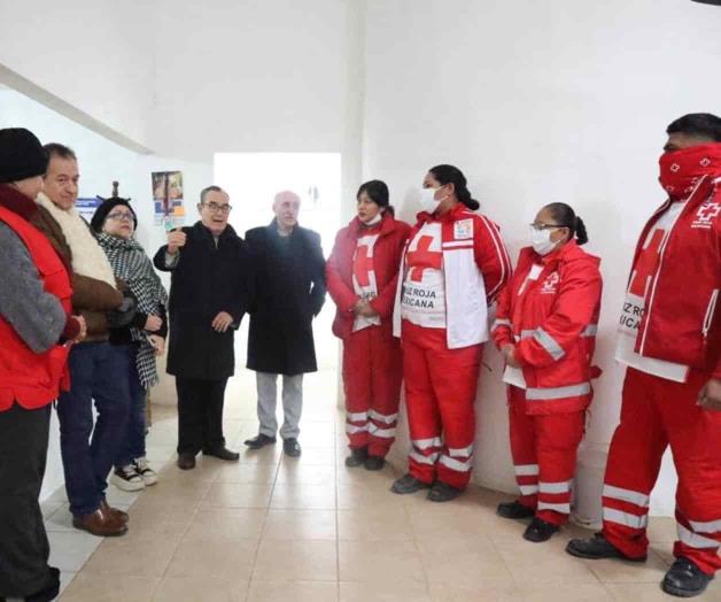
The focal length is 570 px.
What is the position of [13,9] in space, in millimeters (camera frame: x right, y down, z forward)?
(-1384, -1160, 2254)

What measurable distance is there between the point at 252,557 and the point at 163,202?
2779 millimetres

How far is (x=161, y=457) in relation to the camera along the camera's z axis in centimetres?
328

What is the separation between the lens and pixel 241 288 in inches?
124

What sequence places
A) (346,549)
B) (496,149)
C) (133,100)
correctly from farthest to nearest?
1. (133,100)
2. (496,149)
3. (346,549)

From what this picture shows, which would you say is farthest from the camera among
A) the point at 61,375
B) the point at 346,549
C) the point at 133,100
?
the point at 133,100

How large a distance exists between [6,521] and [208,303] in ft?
4.99

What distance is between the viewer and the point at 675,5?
8.11ft

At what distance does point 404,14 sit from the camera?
313 centimetres

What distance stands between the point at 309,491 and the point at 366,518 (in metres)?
0.40

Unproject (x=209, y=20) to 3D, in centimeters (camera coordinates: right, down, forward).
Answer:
(-109, -202, 407)

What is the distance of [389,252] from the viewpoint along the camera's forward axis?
3.02m

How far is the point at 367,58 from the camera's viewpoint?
3.41 metres

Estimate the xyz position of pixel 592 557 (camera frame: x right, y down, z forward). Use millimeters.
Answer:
(931, 1028, 2266)

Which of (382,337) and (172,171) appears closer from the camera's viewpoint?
(382,337)

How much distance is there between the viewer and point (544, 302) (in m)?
2.36

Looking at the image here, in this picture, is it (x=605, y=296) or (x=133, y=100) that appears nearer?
(x=605, y=296)

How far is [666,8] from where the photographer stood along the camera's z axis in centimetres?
248

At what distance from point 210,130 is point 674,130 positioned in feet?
10.3

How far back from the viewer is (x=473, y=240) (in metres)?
2.66

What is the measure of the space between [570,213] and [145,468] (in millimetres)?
2410

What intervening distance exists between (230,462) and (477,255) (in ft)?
5.88

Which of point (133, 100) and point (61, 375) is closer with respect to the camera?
point (61, 375)
